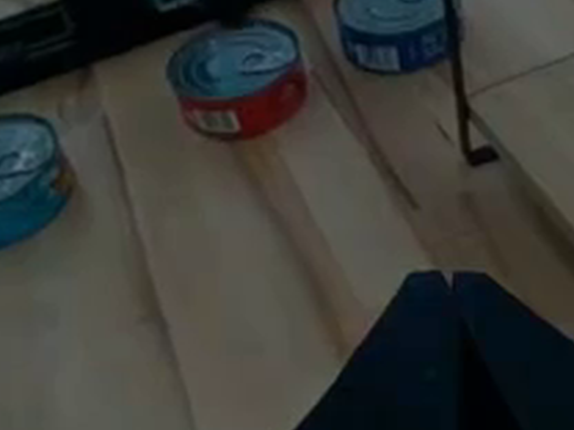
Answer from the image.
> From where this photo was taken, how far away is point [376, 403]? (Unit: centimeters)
about 7 cm
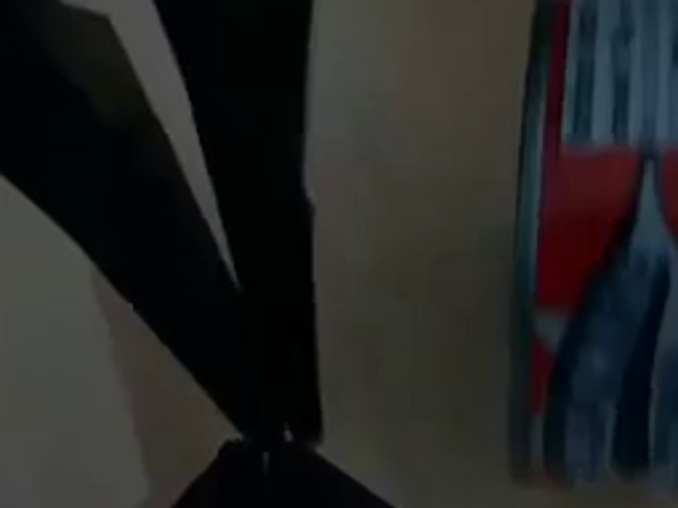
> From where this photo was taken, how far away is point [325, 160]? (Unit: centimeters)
about 23 cm
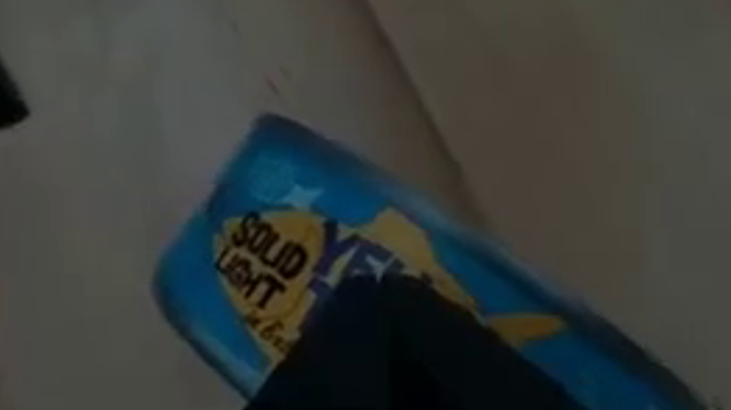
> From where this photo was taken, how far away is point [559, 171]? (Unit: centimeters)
about 20 cm
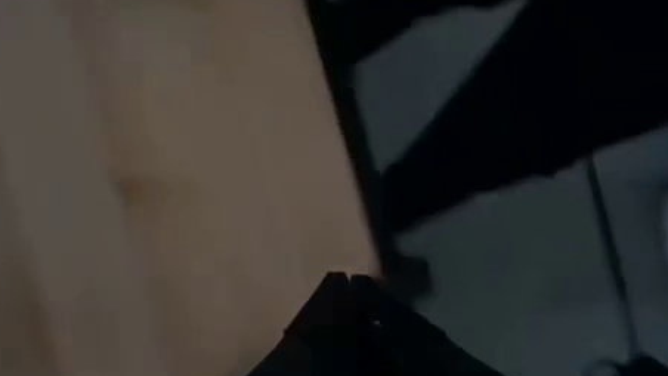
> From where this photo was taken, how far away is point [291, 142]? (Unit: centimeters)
about 30 cm
